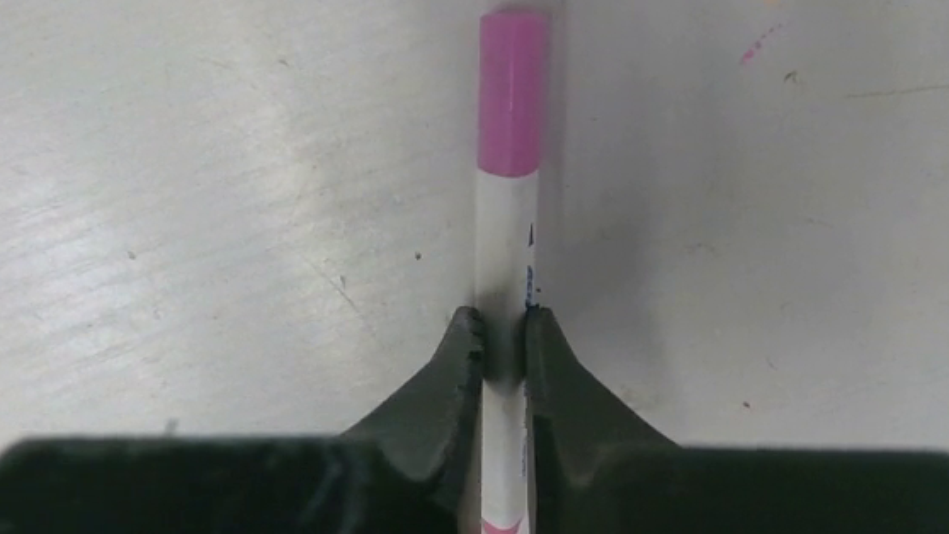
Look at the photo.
Across, is the pink cap near (514, 34) bigger than 3cm?
A) Yes
B) No
B)
Distance of the pink cap near (514, 34) from the lens?
A) 19cm
B) 13cm
C) 30cm
B)
